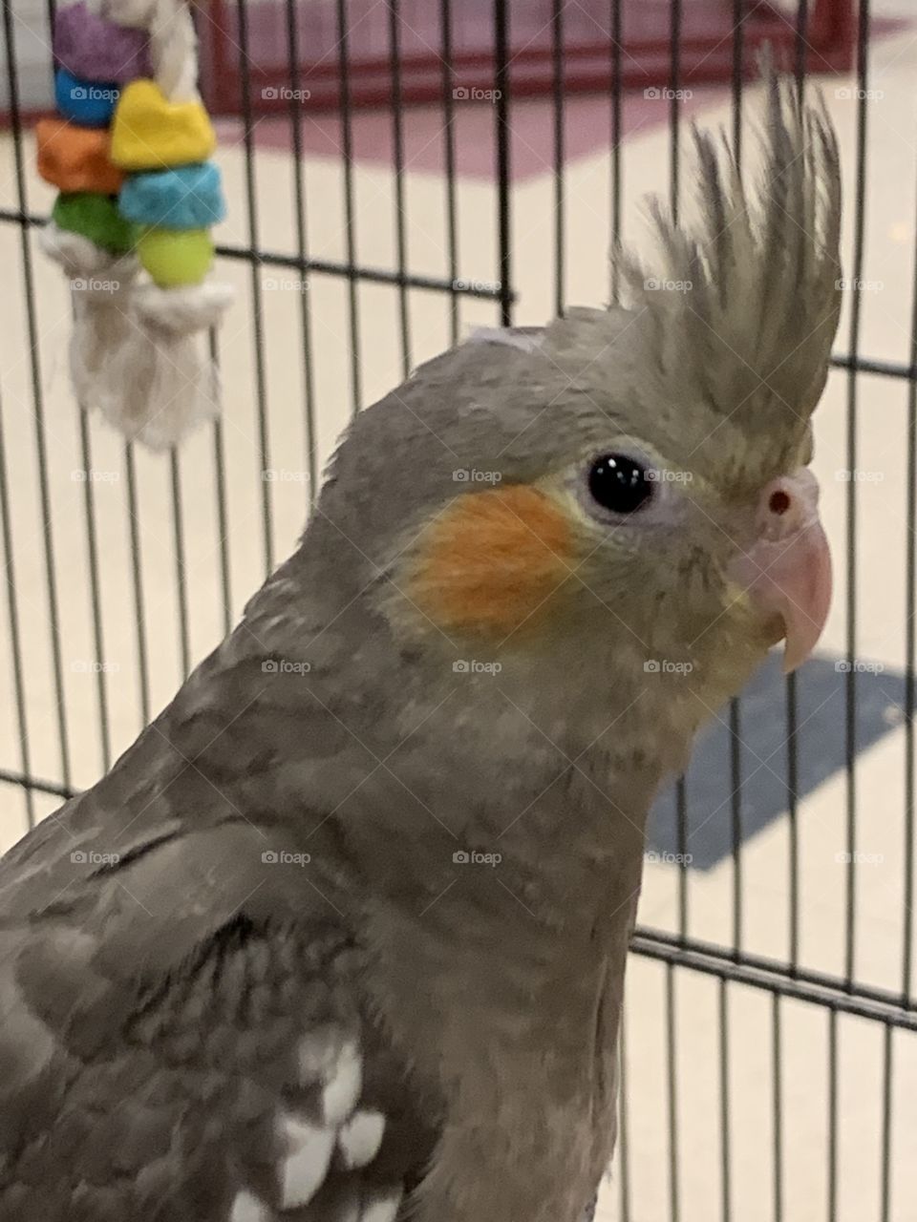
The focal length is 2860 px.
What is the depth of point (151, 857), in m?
0.31
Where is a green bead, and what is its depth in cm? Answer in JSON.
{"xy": [95, 221], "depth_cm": 39.2}
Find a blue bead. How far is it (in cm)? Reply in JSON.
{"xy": [175, 197], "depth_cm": 38.1}
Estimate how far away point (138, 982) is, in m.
0.31
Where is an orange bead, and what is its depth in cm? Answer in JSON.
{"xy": [76, 158], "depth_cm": 38.8}
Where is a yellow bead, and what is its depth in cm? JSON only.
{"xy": [159, 130], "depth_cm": 38.0}
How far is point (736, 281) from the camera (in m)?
0.30
